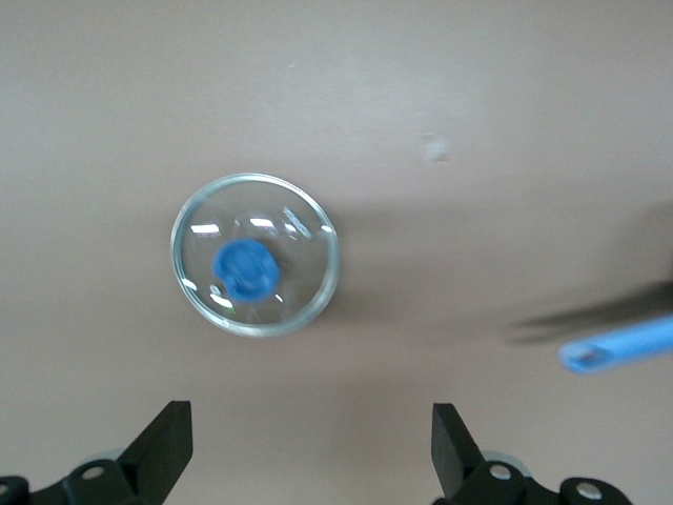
In this image, is the point at column 238, row 483 over 30 centimetres away from the camera? Answer in JSON.
Answer:
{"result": true}
What distance is the point at column 192, row 409 from the camera at? Report lengths in cm. Answer in JSON.
Answer:
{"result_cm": 47.8}
Report the depth value at the point at column 396, row 386. Report lengths in cm. Answer in JSON.
Answer:
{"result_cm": 47.1}
how far between the point at column 238, row 483 and the point at column 150, row 139
Report lengths in cm. Answer in JSON.
Answer:
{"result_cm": 41.5}
Along the viewing direction, how far away is the point at column 220, row 135? Report lengths in cm. Answer in JSON.
Answer:
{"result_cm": 40.4}
The point at column 447, row 245 is how far from the camera? Report lengths in cm. Answer in JSON.
Answer:
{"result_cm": 43.2}
